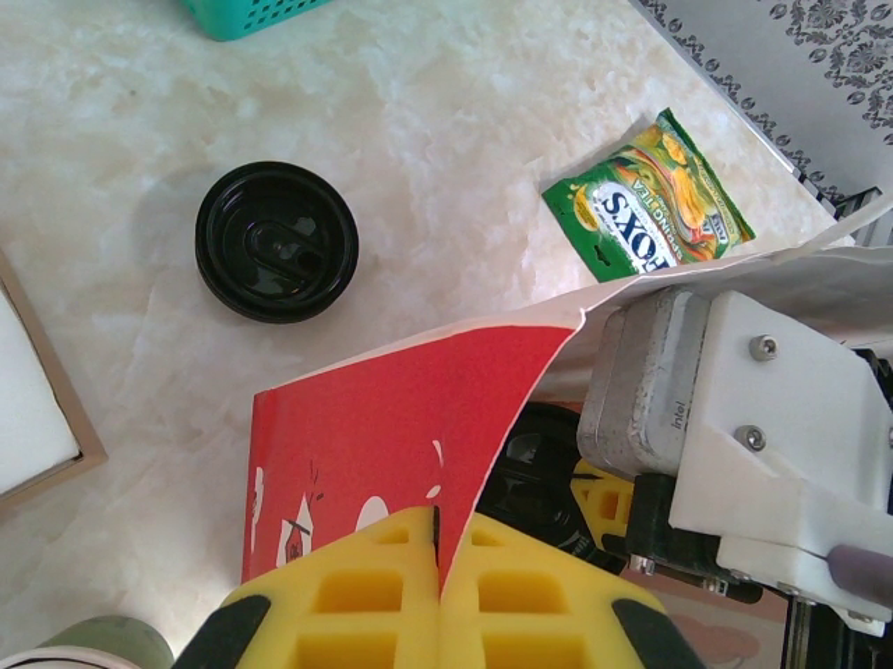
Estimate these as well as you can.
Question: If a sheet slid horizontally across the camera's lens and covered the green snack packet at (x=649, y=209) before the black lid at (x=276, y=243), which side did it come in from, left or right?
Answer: right

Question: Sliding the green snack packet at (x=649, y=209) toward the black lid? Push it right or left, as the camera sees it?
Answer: left

